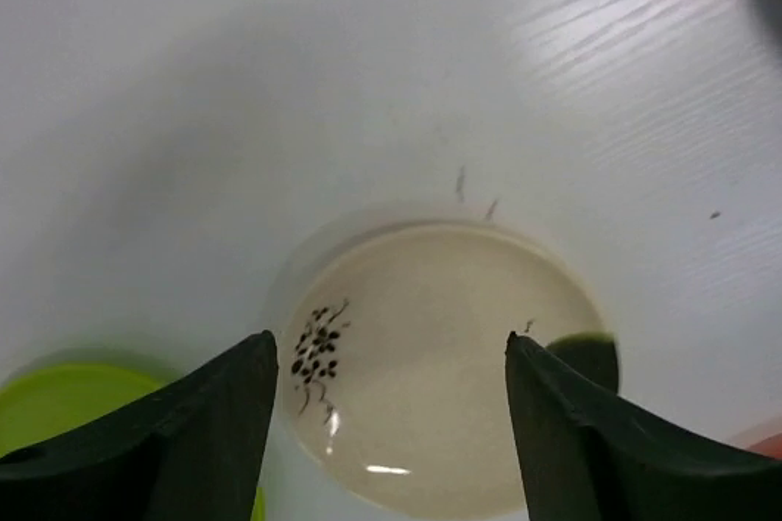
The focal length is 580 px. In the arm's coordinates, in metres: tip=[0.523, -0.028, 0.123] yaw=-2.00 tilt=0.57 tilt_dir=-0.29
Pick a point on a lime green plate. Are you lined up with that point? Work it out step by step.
Lime green plate: at (50, 401)
Where the gripper would land: (418, 248)
Error right in the image ≈ -0.179 m
Error up in the image ≈ -0.079 m
Image right, in the arm's axes = (cos(yaw), sin(yaw)) = (cos(-2.00), sin(-2.00)) = (-0.416, -0.909)
Image up, in the arm's axes = (-sin(yaw), cos(yaw)) = (0.909, -0.416)
Move = error right × image right + error up × image up = -0.179 × (-0.416, -0.909) + (-0.079) × (0.909, -0.416) = (0.003, 0.196) m
New position = tip + move = (0.523, -0.028) + (0.003, 0.196) = (0.526, 0.168) m
Length of the move = √(0.003² + 0.196²) = 0.196 m
Lined up (within 0.02 m)? 0.196 ≥ 0.02, so no
